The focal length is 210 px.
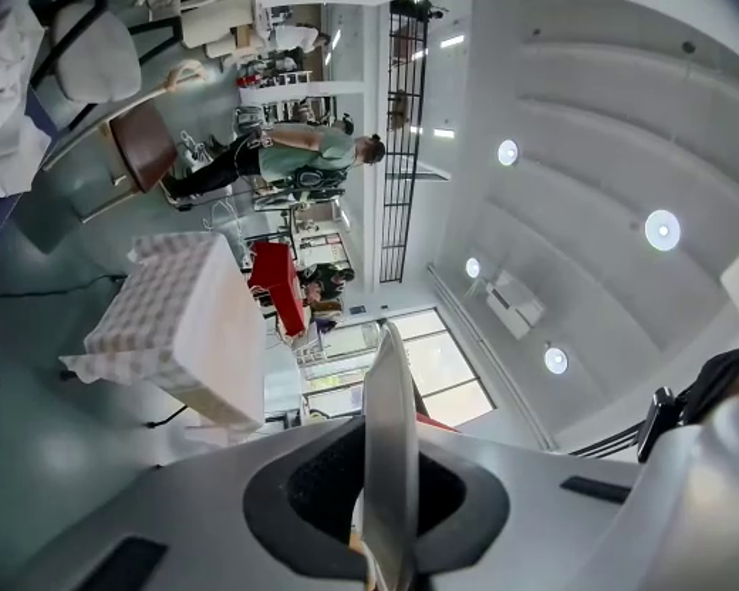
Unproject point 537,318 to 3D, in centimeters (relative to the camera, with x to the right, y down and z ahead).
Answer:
(350.6, 44.3, 380.4)

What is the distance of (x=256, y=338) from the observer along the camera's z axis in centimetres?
101.0

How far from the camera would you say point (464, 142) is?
16.116 ft

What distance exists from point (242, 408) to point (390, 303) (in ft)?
19.050

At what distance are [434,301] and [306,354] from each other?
4.081 metres

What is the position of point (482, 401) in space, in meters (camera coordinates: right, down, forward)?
(2.699, 2.490, 4.426)

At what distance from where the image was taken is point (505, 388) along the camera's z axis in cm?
420.0

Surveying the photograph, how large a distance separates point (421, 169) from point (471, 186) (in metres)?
1.708

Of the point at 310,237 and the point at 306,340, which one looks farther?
the point at 310,237

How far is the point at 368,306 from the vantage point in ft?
20.409

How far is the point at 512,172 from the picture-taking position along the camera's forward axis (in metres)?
4.408

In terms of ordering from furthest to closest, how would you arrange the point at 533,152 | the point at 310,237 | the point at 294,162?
1. the point at 310,237
2. the point at 533,152
3. the point at 294,162

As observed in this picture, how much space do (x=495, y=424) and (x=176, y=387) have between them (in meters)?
5.302

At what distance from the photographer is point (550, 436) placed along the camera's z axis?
3039mm

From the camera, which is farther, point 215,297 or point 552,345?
point 552,345

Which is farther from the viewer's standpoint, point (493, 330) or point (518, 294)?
point (493, 330)

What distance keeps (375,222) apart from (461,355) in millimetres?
4169

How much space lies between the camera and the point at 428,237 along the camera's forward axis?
642.0cm

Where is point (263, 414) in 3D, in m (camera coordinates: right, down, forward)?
(-0.484, 0.536, 0.837)

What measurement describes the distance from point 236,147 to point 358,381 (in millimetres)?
4847

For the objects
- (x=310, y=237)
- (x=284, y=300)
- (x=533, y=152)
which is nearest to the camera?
(x=284, y=300)

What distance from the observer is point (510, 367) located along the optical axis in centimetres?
431.6

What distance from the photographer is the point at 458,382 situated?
4.818 metres
